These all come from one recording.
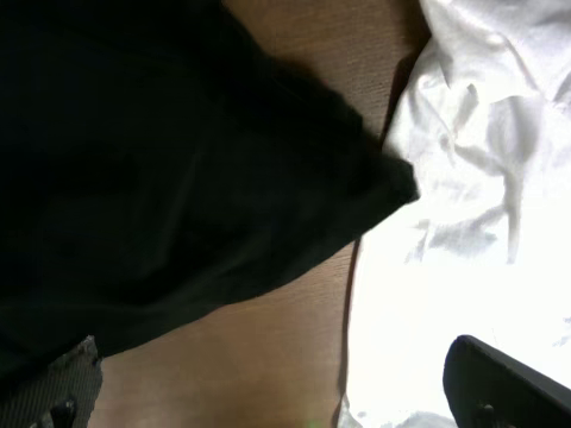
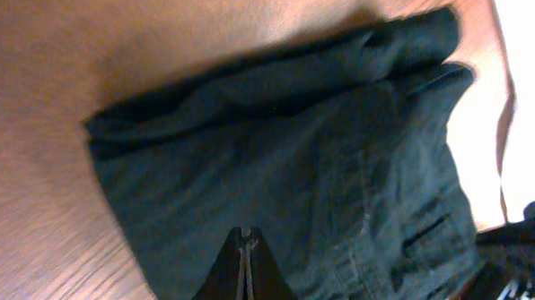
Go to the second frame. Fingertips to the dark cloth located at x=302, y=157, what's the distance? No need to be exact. 0.13 m
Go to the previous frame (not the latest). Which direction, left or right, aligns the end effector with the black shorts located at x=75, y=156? left
